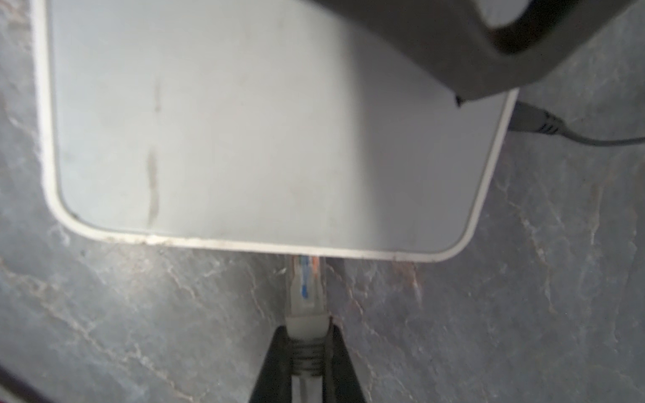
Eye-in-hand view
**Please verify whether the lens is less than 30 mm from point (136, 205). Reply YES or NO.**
NO

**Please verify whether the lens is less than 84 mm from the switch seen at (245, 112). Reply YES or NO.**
YES

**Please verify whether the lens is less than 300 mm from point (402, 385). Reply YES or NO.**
YES

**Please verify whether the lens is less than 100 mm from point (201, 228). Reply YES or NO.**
YES

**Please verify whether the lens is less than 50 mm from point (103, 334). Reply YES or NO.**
NO

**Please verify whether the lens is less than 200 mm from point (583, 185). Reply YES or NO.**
YES

